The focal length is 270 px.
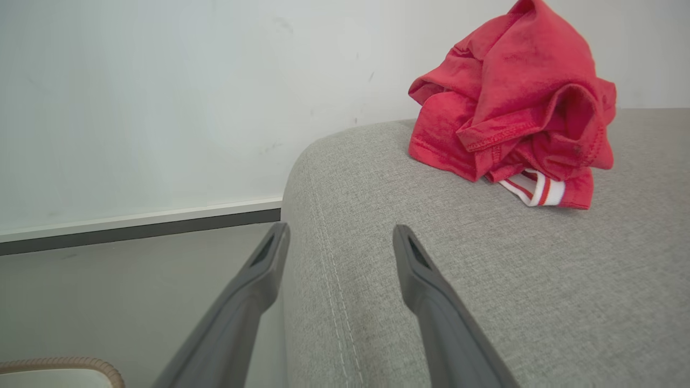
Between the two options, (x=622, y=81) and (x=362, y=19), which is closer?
(x=362, y=19)

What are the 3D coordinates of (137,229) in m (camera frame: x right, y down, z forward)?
(-0.470, 0.084, 0.591)

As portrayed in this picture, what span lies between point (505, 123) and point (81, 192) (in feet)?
2.369

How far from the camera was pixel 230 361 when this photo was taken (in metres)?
0.062

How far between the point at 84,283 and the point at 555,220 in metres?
0.758

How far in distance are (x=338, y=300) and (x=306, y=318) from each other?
0.111 feet

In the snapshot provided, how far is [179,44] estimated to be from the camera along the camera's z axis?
40.8 cm

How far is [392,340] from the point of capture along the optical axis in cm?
13.4

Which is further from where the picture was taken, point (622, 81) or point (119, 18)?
point (622, 81)

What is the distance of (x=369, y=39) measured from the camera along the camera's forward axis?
1.542 ft

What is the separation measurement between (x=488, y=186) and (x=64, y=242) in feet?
2.729

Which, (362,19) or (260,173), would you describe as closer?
(362,19)

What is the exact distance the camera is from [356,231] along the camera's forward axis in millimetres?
192

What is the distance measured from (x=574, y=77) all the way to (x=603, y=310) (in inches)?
4.97

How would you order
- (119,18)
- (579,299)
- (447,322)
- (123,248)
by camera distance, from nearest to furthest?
(447,322) < (579,299) < (119,18) < (123,248)

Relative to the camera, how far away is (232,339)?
0.210 ft

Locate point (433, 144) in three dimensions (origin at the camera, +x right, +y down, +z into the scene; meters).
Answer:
(0.076, -0.041, 0.223)

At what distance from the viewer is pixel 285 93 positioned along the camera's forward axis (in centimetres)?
49.6

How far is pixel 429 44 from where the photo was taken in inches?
19.71

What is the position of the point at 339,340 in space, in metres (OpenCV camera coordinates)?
(-0.002, 0.085, 0.151)

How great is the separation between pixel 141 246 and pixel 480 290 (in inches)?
27.32

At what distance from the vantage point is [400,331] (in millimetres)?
135

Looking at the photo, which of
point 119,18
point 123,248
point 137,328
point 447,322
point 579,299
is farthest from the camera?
point 123,248
